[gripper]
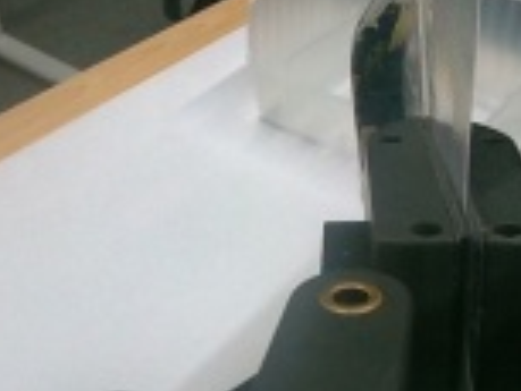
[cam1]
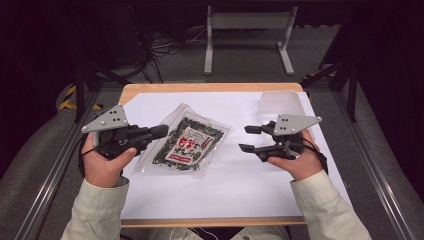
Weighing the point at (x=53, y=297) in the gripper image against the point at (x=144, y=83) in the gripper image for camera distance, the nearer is the point at (x=53, y=297) in the gripper image.
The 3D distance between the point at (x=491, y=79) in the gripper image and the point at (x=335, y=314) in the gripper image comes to 521 mm.
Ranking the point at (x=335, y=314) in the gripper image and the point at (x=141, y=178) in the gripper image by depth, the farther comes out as the point at (x=141, y=178) in the gripper image.
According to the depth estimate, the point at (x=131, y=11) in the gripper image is 2163 mm from the camera.
